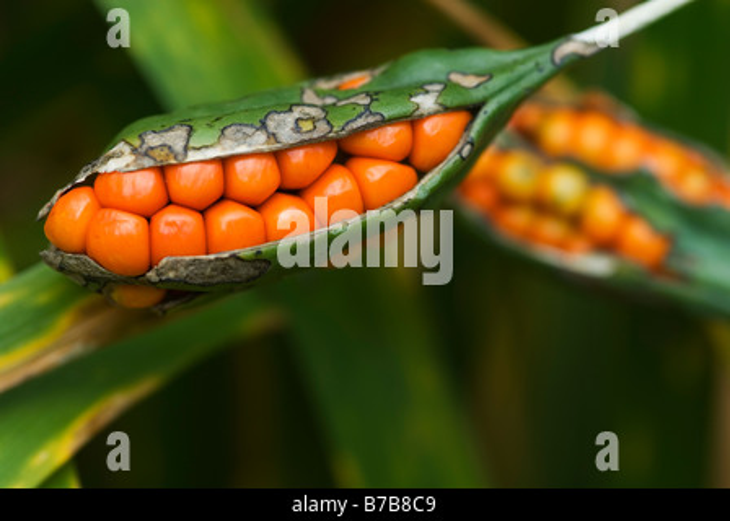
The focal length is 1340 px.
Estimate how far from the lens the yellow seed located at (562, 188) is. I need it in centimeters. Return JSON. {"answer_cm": 19.0}
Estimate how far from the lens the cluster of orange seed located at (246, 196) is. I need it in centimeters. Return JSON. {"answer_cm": 14.7}
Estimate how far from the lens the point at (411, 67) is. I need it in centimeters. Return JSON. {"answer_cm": 15.6}
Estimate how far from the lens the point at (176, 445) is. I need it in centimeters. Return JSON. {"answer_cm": 21.2}
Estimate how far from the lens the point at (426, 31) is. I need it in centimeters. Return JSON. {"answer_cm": 23.5}
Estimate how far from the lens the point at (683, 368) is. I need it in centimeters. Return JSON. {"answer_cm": 20.9}
